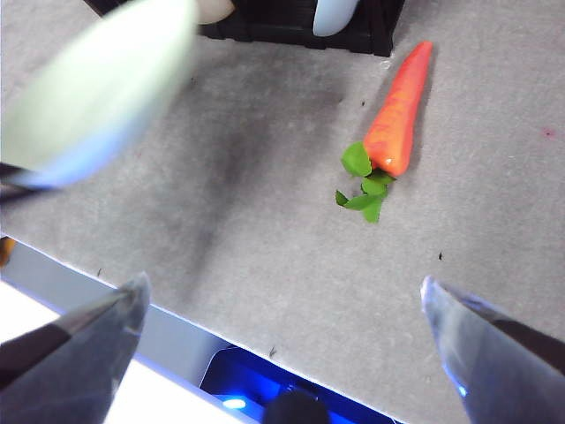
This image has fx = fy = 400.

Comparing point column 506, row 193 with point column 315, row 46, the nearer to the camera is point column 506, row 193.
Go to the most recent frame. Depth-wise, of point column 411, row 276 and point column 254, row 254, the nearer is point column 411, row 276.
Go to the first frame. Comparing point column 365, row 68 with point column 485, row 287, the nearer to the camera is point column 485, row 287.
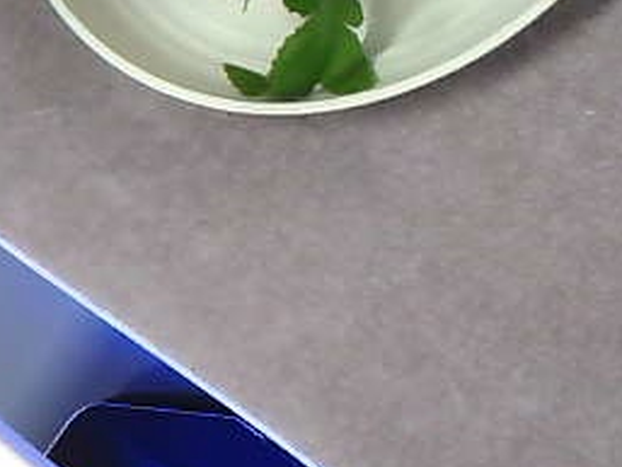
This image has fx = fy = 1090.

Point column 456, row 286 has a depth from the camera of thirty-two centimetres.
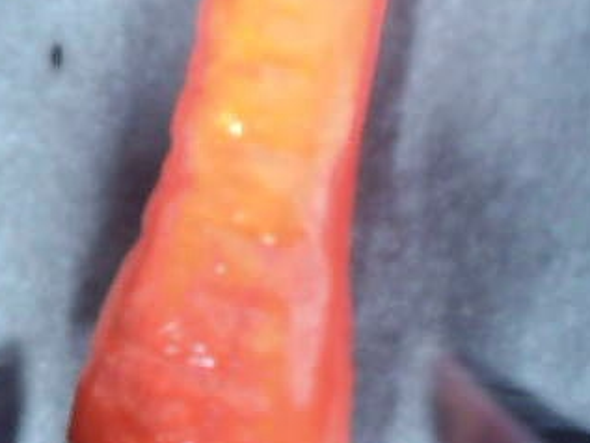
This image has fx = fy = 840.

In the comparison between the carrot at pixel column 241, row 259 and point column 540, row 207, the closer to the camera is the carrot at pixel column 241, row 259.
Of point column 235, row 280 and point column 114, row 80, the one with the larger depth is point column 114, row 80.
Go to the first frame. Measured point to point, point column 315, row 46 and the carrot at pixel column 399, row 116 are fifteen centimetres apart.
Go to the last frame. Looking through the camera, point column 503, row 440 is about ten centimetres away.
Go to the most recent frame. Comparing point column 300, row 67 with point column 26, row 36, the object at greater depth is point column 26, row 36.
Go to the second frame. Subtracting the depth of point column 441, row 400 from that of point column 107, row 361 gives eighty-five centimetres.
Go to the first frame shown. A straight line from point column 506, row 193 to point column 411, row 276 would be ten centimetres long.
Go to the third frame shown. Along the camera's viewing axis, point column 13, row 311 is fifteen centimetres out.
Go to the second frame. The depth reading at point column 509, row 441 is thirty centimetres.
